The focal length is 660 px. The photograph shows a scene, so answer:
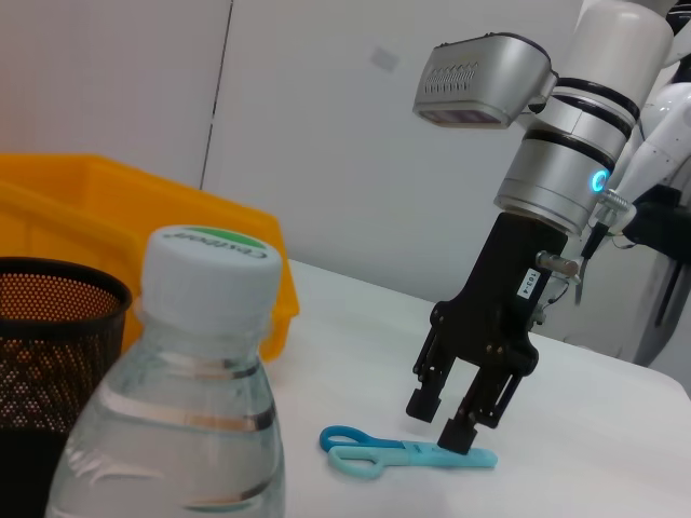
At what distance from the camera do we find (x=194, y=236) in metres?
0.156

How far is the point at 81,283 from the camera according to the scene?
33.5 cm

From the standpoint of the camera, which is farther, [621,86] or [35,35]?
[35,35]

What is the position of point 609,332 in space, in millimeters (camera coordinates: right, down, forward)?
(933, 246, 2282)

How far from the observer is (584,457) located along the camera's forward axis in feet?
1.619

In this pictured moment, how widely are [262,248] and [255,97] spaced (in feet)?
2.300

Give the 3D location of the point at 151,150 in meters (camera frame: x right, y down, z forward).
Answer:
(-0.209, -0.125, 0.741)

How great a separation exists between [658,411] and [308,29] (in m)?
0.563

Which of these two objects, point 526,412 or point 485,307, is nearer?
point 485,307

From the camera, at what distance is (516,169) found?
39.4 cm

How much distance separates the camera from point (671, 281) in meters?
1.938

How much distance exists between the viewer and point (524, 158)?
39.2 centimetres

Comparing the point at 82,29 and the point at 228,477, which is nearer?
the point at 228,477

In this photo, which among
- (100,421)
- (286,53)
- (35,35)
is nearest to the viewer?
(100,421)

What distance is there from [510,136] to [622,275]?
1641 millimetres

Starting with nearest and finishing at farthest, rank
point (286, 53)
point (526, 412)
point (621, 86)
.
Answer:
point (621, 86)
point (526, 412)
point (286, 53)

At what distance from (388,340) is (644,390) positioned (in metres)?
0.263

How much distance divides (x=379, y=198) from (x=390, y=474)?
47.0 cm

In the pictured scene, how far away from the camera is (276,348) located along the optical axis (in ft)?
1.535

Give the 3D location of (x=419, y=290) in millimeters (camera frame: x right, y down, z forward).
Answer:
(105, 38, 850)

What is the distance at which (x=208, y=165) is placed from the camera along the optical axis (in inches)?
33.87

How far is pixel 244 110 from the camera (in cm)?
83.4

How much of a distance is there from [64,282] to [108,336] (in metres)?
0.064
